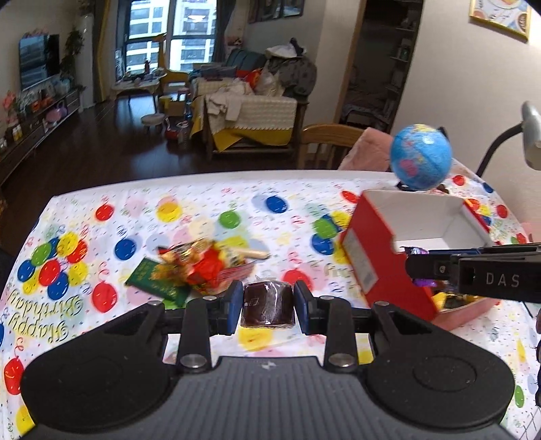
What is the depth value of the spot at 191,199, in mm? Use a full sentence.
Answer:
The camera is separated from the spot at 191,199 by 452 mm.
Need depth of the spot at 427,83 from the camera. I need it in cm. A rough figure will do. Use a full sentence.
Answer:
Relative to the camera, the spot at 427,83 sits at a depth of 85 cm.
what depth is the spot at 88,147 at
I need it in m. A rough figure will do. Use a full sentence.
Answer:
The spot at 88,147 appears at a camera distance of 2.09 m.
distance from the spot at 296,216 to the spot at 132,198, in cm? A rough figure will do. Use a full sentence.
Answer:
The spot at 296,216 and the spot at 132,198 are 31 cm apart.
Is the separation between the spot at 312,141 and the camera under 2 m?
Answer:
yes
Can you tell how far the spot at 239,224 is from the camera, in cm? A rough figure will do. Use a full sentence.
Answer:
The spot at 239,224 has a depth from the camera of 42 cm.
